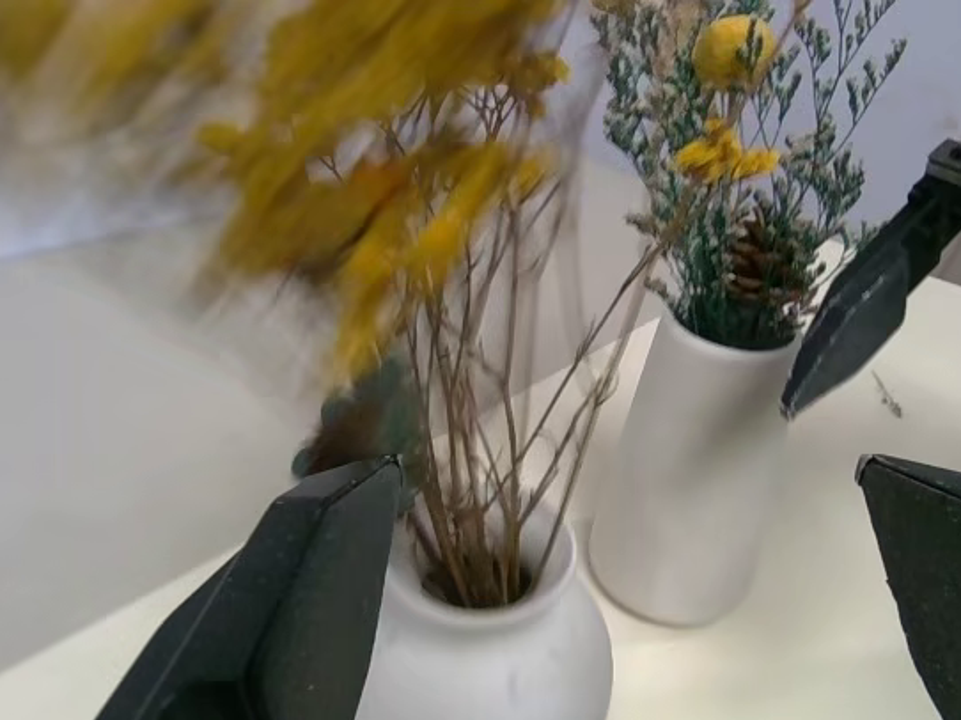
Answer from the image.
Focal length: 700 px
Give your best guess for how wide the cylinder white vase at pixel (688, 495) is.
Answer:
7.1 cm.
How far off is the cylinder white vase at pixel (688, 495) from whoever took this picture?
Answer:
28.0 cm.
